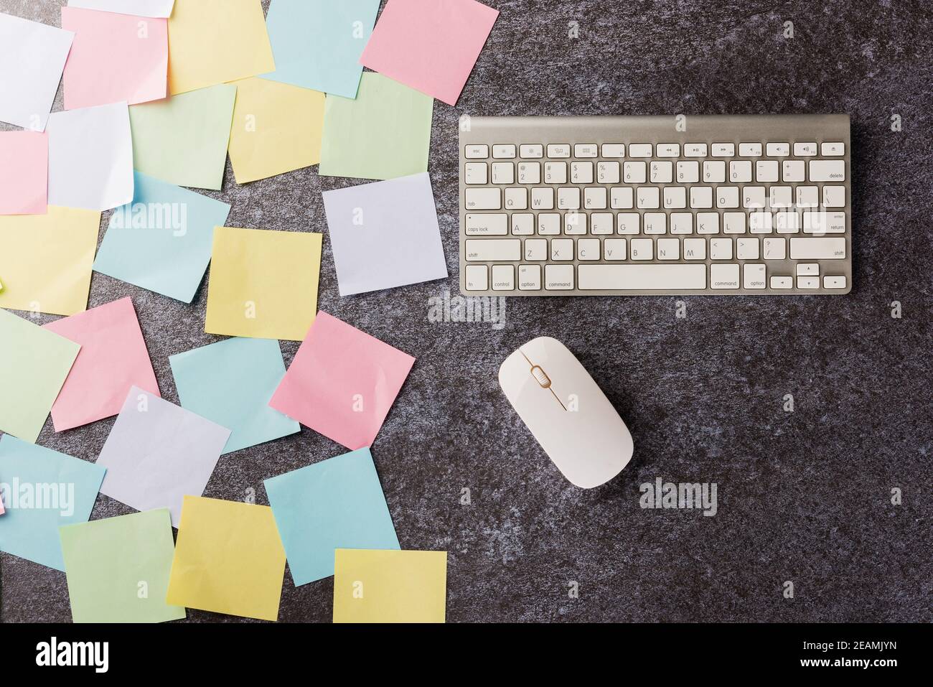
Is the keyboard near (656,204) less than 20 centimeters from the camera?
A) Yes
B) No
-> B)
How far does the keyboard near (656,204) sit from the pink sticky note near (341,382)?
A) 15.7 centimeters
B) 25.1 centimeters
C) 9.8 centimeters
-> B)
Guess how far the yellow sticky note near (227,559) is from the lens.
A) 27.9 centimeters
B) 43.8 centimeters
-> B)
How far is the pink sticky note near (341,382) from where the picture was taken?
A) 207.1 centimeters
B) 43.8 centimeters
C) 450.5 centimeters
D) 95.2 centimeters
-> B)
